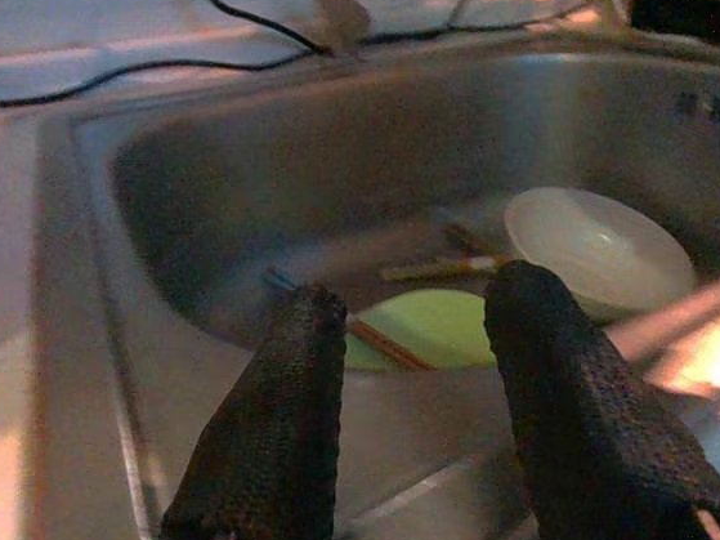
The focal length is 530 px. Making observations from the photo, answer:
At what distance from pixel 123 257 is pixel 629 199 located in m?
0.469

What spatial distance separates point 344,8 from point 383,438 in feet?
1.337

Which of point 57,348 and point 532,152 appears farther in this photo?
point 532,152

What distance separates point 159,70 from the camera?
46.1cm

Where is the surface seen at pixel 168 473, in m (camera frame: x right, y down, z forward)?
(-0.044, 0.047, 0.121)

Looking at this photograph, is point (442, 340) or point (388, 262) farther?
point (388, 262)

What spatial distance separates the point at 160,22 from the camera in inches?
17.95

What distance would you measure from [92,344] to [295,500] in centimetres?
12.9

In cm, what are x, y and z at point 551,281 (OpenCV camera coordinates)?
(3.4, 0.2, 9.1)

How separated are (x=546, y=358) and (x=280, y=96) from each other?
1.323 ft

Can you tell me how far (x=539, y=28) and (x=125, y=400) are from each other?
0.609m

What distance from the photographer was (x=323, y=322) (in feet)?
0.293

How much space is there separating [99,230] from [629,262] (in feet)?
1.332

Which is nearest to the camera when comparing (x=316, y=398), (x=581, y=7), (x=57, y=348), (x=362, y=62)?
(x=316, y=398)

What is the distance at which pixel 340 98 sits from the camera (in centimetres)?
45.8

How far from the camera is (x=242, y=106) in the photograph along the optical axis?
42.1 centimetres

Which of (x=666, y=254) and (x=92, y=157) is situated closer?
(x=92, y=157)

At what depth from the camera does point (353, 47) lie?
473 mm

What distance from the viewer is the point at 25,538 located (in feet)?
0.367

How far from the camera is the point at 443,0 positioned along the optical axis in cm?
57.4

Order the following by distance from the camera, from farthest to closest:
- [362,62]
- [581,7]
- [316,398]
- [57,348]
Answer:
[581,7], [362,62], [57,348], [316,398]

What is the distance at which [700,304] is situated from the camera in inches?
6.08

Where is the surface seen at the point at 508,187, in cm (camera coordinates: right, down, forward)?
(16.2, -8.9, 56.5)
